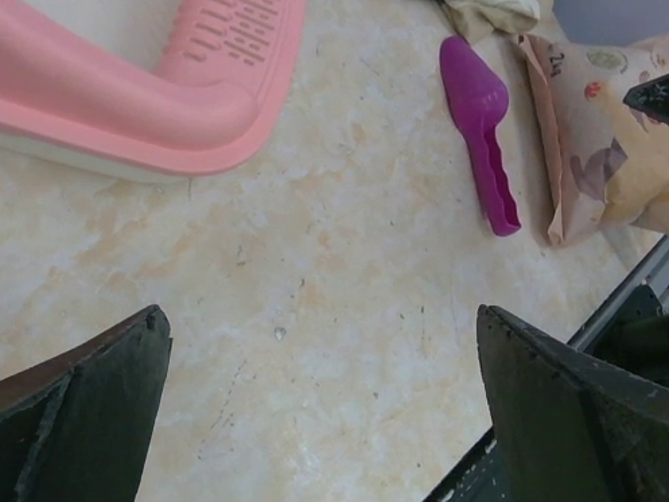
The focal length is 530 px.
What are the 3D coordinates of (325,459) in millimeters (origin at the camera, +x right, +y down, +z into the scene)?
(-7, 144, 362)

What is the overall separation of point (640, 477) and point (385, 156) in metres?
0.417

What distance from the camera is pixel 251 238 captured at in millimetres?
381

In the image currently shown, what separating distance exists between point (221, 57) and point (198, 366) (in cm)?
19.1

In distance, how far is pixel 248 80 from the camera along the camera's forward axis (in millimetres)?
304

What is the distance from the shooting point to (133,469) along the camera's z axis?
0.119 meters

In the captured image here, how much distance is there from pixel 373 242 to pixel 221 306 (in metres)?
0.144

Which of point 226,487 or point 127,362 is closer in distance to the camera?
point 127,362

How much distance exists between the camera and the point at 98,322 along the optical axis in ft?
1.024

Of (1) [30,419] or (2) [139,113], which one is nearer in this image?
(1) [30,419]

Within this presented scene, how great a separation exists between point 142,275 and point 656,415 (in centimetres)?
30.9

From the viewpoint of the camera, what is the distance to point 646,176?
0.543 meters

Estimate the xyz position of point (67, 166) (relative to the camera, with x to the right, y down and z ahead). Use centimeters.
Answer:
(-17.0, -5.4, 32.8)

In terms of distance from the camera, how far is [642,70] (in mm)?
579

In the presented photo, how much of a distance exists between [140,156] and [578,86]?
479mm

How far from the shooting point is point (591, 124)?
0.546 meters

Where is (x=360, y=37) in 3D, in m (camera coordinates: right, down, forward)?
(0.024, -0.204, 0.502)

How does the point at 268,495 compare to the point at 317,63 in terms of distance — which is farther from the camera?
the point at 317,63

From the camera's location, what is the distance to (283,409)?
1.170 ft

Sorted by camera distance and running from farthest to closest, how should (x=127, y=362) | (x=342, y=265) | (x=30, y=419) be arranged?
1. (x=342, y=265)
2. (x=127, y=362)
3. (x=30, y=419)

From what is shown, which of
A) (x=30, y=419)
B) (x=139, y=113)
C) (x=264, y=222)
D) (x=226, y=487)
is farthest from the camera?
(x=264, y=222)

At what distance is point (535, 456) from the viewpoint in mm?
109

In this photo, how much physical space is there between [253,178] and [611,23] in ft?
1.997
